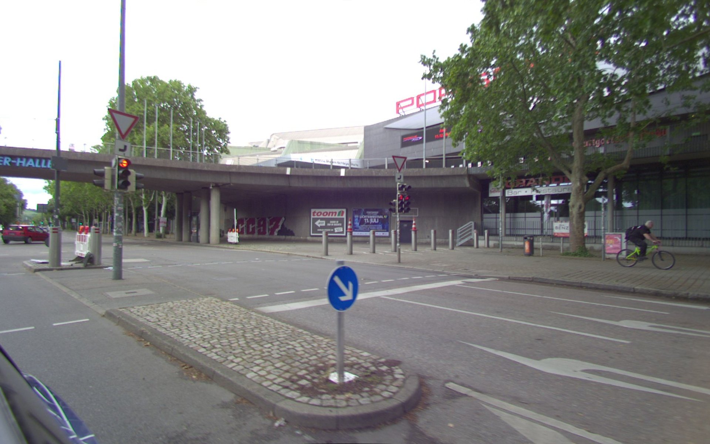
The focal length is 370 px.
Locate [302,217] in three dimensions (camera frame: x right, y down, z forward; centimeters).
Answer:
(-486, -39, 3787)

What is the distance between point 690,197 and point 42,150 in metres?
44.0

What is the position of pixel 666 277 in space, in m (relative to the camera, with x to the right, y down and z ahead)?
(9.47, 1.65, 11.03)

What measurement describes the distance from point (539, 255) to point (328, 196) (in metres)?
21.8

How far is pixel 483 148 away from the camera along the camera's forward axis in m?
20.1

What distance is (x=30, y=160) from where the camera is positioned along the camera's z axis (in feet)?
86.8

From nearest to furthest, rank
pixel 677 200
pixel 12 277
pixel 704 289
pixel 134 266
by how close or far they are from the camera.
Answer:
pixel 704 289, pixel 12 277, pixel 134 266, pixel 677 200

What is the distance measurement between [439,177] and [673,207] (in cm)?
1507

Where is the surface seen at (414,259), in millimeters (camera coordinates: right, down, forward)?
(3238, 1879, 18336)

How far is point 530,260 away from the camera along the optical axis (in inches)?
663

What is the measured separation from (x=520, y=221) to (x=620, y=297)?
77.9 ft

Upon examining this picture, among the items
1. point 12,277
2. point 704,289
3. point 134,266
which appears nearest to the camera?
point 704,289

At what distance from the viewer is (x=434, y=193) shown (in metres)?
34.3

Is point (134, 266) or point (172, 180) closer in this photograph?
point (134, 266)

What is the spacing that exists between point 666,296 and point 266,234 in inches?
1507

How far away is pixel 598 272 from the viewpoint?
1247cm

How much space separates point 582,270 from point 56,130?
67.2 feet

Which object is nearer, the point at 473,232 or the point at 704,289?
the point at 704,289

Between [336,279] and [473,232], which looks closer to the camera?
[336,279]

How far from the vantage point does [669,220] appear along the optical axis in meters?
23.8

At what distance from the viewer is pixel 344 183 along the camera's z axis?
1265 inches

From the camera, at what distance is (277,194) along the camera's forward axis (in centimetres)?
3895

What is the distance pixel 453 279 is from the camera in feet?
38.1
